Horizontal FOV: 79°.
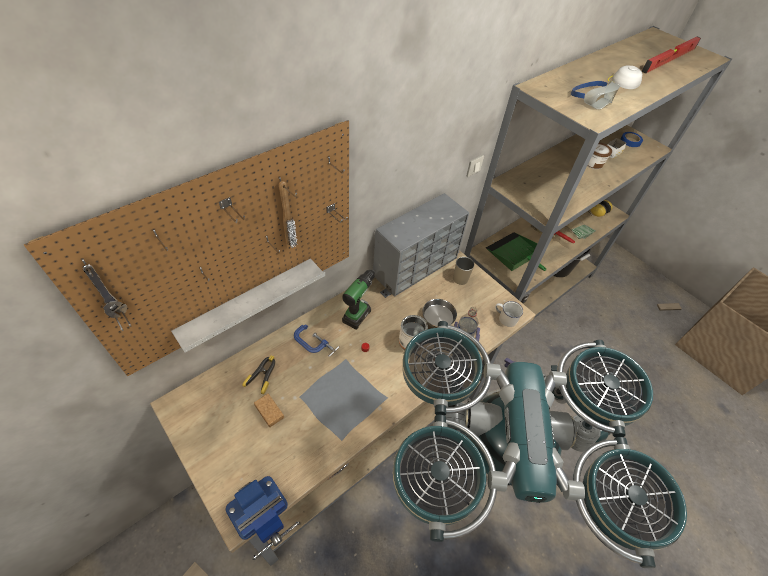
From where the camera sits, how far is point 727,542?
2.352m

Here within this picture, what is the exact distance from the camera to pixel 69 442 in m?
1.576

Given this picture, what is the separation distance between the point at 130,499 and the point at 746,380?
3.445 metres

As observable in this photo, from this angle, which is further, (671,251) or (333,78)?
(671,251)

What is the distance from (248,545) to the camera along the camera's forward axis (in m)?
2.215

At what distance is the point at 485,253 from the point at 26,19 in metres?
2.249

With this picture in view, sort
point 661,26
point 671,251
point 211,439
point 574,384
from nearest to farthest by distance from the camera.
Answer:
point 574,384
point 211,439
point 661,26
point 671,251

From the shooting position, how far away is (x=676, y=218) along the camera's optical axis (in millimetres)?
3202

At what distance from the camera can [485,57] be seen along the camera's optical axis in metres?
1.680

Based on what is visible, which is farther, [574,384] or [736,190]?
[736,190]

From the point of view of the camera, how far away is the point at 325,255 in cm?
179.0

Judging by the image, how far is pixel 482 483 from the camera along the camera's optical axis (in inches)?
45.86

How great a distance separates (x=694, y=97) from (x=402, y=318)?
7.606 feet

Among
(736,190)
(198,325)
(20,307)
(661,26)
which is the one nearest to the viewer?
(20,307)

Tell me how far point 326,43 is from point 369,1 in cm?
16.0

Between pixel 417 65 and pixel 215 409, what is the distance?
4.574 feet

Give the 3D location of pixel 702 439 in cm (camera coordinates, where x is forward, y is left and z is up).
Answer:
(268.8, -185.0, -88.0)

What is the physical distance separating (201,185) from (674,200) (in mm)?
3145

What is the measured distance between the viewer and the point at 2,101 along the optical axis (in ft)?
2.826

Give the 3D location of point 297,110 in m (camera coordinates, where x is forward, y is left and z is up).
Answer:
(1.300, 0.243, 0.499)

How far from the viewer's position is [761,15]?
2.371 m

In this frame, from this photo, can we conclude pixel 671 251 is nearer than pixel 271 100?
No

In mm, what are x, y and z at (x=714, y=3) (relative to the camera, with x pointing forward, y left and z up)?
(2495, -1783, 1534)
